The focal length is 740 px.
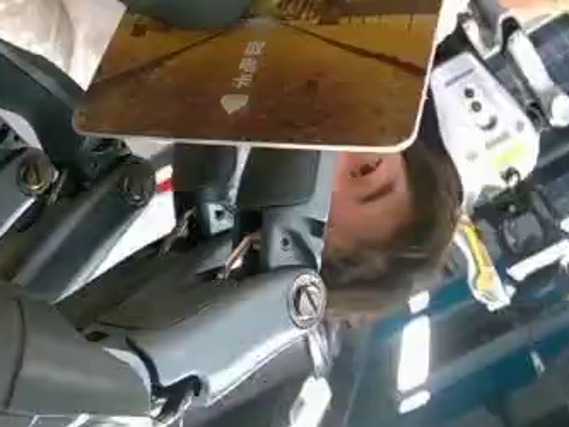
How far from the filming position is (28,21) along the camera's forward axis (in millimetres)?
544

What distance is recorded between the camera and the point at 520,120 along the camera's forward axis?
2106 millimetres

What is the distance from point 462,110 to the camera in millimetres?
2101

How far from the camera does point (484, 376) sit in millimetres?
4140
